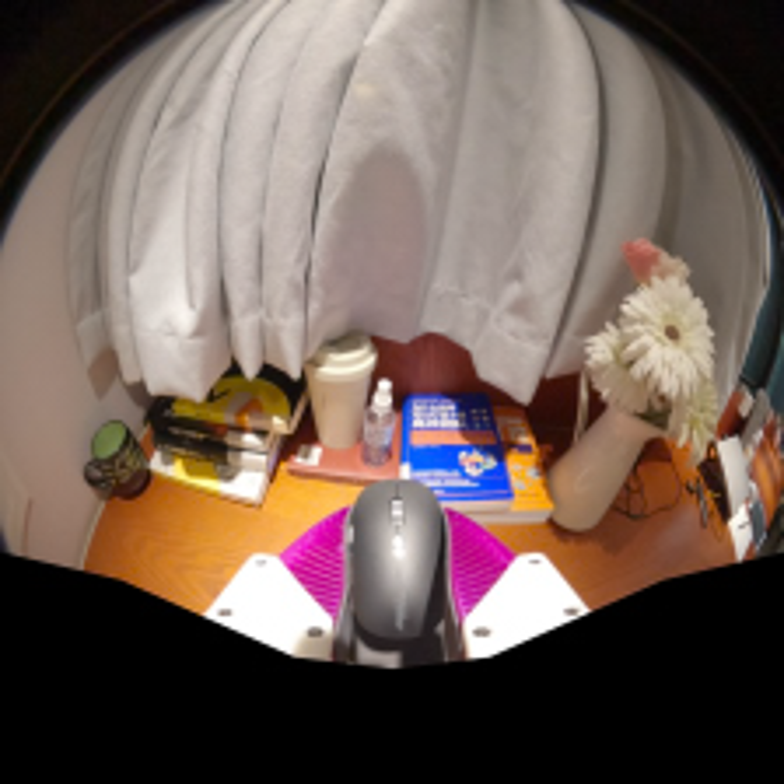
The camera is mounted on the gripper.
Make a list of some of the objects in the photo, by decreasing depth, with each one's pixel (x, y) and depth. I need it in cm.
blue book: [449, 442]; 43.3 cm
red book: [309, 456]; 42.6 cm
yellow book: [274, 404]; 40.2 cm
yellow book: [533, 502]; 37.6 cm
clear spray bottle: [379, 421]; 37.6 cm
white travel cup: [337, 376]; 34.6 cm
white vase: [596, 467]; 32.8 cm
white flower: [603, 362]; 24.6 cm

